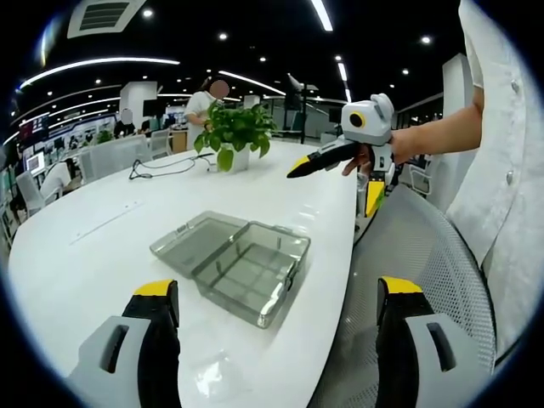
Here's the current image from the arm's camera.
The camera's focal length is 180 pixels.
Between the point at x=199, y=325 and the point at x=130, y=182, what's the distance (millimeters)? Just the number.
719
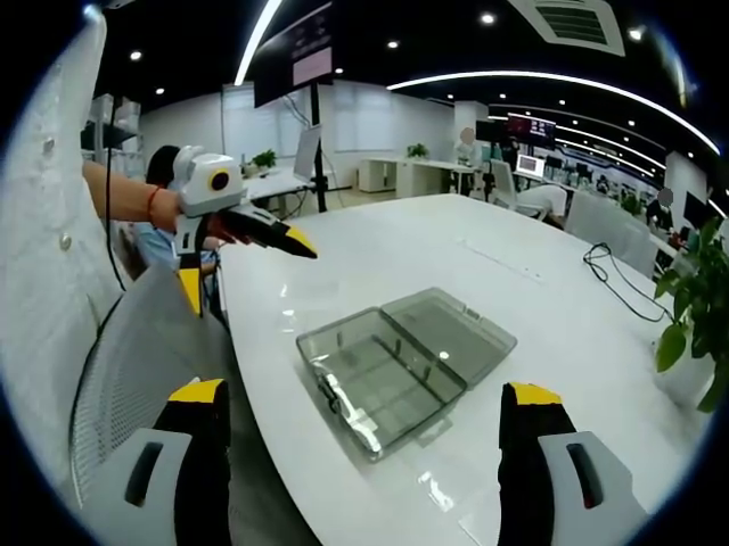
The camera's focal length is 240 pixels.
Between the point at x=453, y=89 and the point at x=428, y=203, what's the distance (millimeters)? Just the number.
5622
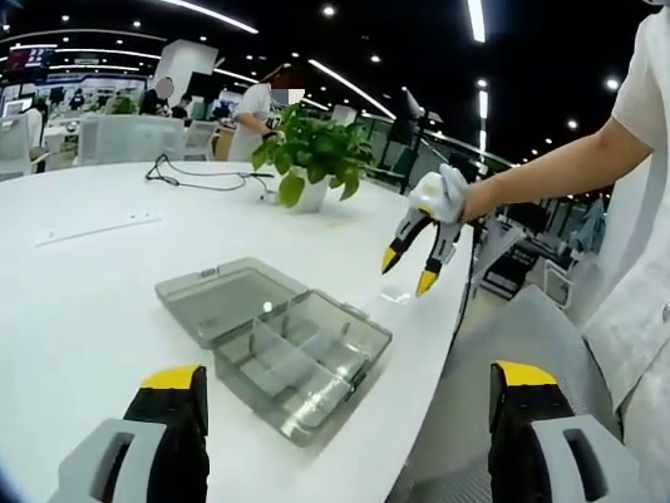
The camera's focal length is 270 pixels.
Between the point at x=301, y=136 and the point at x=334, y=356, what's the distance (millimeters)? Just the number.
601
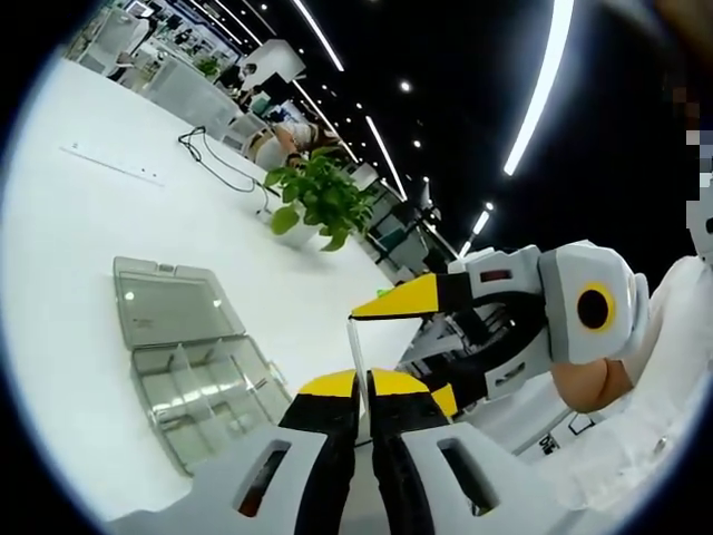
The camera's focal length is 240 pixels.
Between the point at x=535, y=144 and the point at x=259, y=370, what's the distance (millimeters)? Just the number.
3292
